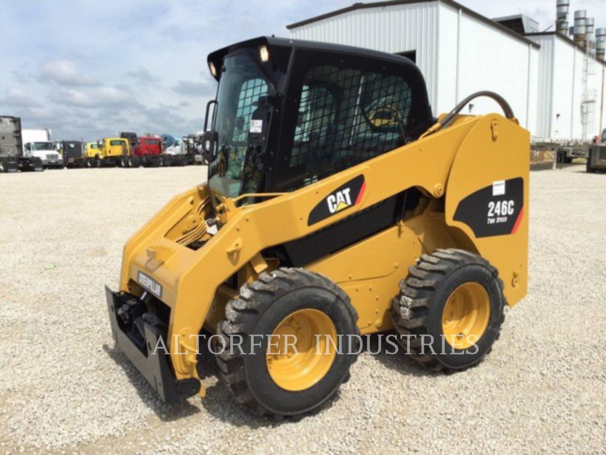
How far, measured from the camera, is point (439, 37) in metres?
20.8

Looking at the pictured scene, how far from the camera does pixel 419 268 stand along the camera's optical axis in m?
3.69

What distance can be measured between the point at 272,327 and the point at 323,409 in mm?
727

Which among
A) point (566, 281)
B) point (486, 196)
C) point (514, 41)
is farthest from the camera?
point (514, 41)

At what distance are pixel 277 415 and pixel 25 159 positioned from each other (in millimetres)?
33556

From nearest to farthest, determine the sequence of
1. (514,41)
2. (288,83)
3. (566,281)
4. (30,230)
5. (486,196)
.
(288,83)
(486,196)
(566,281)
(30,230)
(514,41)

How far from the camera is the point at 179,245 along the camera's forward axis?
3.67 meters

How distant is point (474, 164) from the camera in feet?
12.9

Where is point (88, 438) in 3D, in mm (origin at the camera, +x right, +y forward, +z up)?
(-1286, 3135, -1261)

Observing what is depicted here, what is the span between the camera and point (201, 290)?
303 centimetres

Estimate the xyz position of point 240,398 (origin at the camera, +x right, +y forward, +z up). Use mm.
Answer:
(-360, 3016, -982)

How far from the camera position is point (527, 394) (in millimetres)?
3523

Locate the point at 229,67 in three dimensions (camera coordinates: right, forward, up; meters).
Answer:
(-0.55, 3.89, 1.19)

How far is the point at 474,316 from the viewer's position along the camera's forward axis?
13.0 feet

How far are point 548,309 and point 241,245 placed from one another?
12.0ft

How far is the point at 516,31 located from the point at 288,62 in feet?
113

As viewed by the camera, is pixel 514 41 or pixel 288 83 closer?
pixel 288 83

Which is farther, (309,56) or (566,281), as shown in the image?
(566,281)

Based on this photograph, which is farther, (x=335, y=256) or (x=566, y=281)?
(x=566, y=281)

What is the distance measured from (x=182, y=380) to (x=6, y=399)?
1.53 m

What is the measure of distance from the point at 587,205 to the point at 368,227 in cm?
1085

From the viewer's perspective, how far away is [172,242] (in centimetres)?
385

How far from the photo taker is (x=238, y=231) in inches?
120
